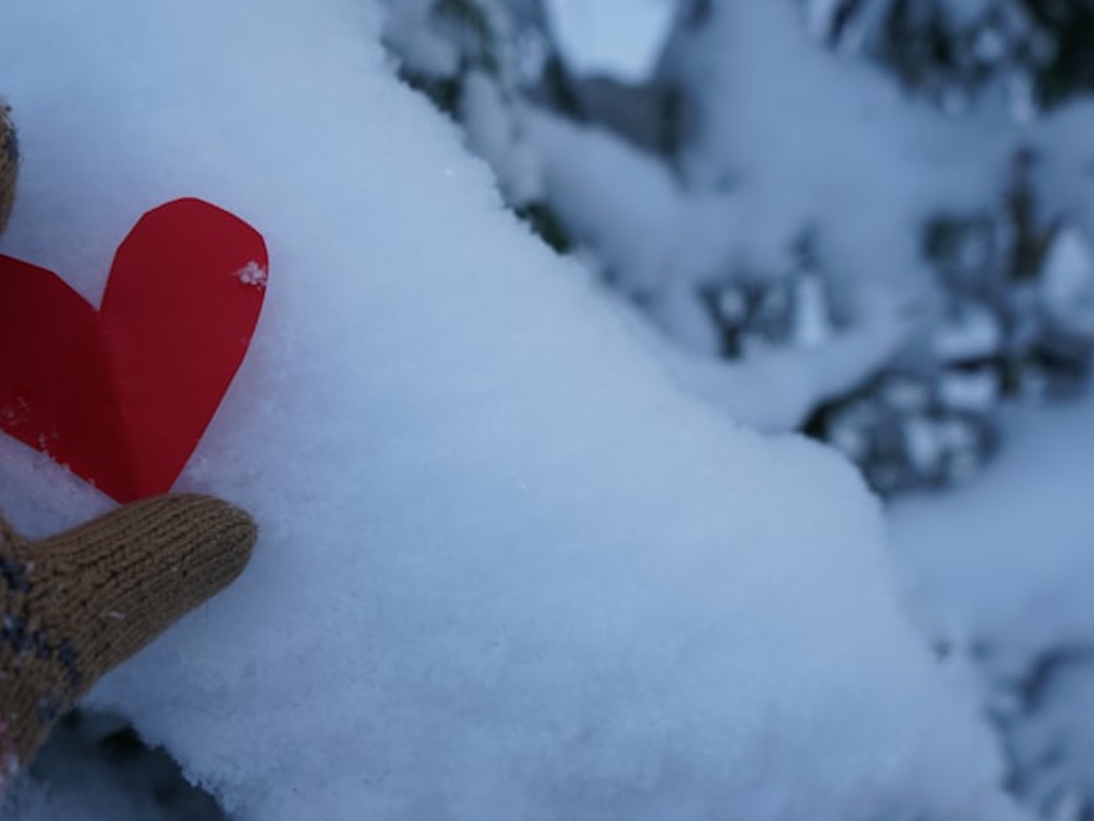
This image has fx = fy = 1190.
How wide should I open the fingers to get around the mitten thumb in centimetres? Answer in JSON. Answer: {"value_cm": 3.0}
